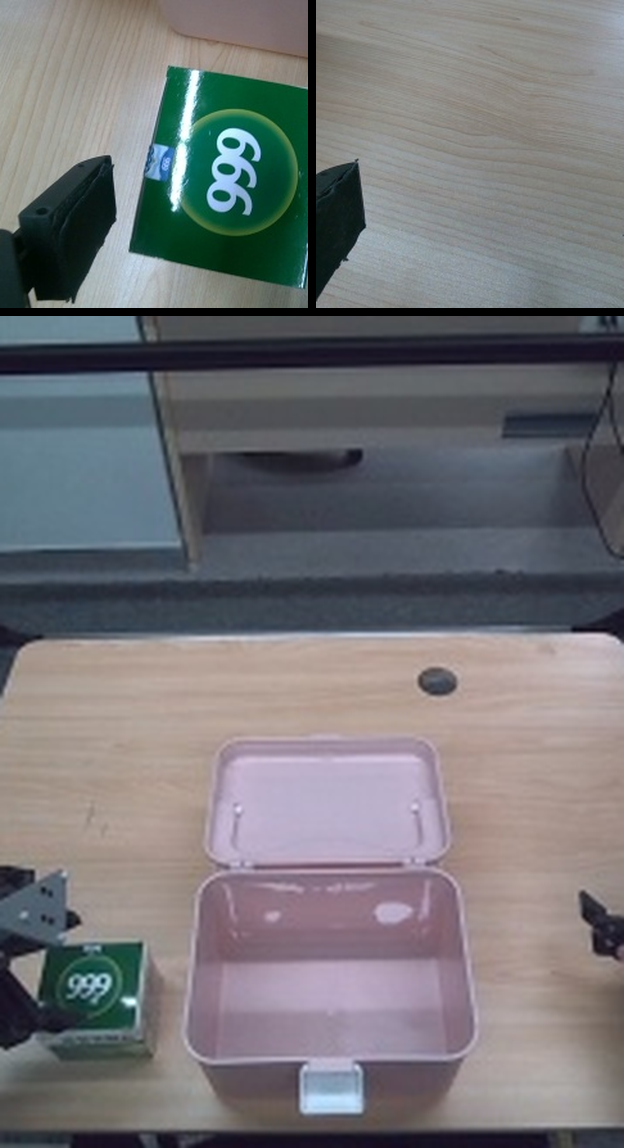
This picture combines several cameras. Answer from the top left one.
How much jaw opening does the small blue label at pixel [159, 159] require, in cm? 1.0cm.
Which object, the small blue label at pixel [159, 159] or the pink case at pixel [282, 25], has more distance to the camera? The pink case.
Not the pixel distance, the real one: how far is the small blue label at pixel [159, 159] from the pink case at pixel [282, 25], in cm? 11.9cm.
